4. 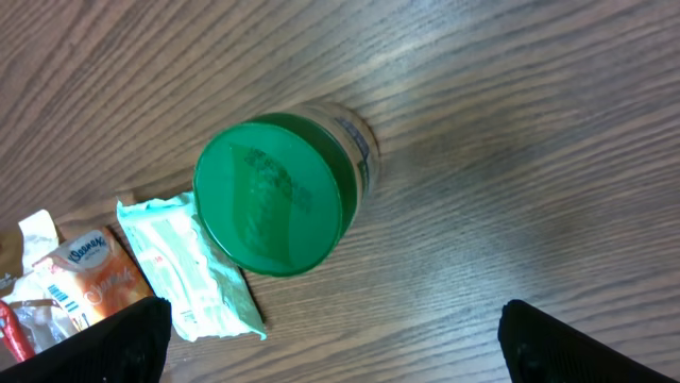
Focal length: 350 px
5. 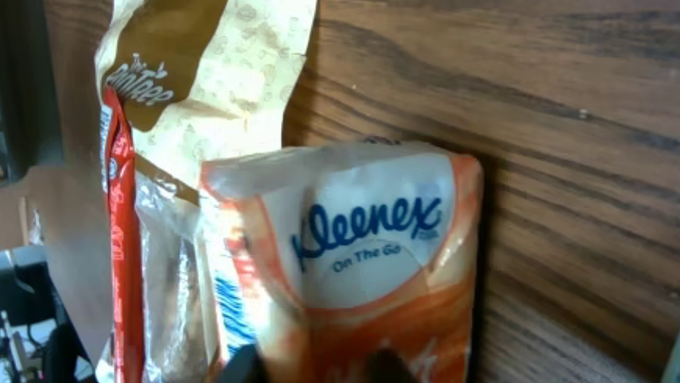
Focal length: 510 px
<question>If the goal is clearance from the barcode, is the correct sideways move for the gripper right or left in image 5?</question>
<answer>right</answer>
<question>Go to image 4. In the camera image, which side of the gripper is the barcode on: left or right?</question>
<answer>left</answer>
